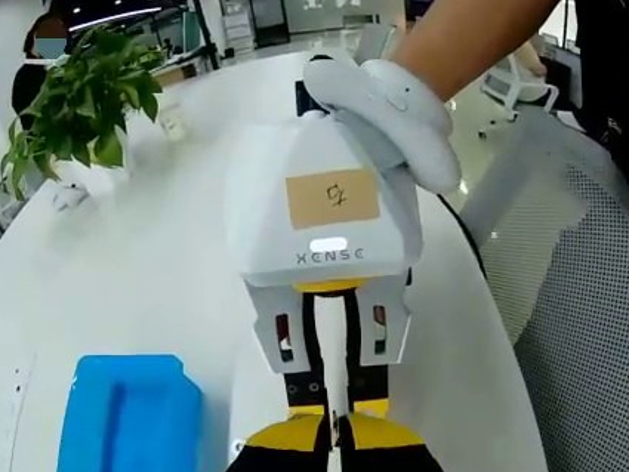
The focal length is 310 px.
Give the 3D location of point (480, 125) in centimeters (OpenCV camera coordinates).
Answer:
(131.5, -94.2, 217.7)

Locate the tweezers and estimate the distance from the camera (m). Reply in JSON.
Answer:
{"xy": [336, 363], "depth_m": 0.239}

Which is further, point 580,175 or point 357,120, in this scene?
point 580,175

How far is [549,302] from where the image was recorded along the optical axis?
0.798 ft

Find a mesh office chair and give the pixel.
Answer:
(607, 363)

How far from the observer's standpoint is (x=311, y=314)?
16.2cm

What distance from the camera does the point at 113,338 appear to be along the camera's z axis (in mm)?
288

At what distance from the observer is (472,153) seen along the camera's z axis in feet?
6.129

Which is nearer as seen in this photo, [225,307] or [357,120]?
[357,120]

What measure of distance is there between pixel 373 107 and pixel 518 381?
0.239 meters

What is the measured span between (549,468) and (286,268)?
0.289m

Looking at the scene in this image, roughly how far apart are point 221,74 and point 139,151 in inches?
32.06

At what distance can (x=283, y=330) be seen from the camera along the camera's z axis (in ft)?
0.509

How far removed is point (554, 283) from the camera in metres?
0.248

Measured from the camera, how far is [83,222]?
0.499 metres

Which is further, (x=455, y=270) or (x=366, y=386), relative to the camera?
(x=455, y=270)

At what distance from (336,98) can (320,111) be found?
0.029 meters

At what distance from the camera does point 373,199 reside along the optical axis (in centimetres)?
8.6

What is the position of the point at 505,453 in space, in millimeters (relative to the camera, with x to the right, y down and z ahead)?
(139, 155, 154)
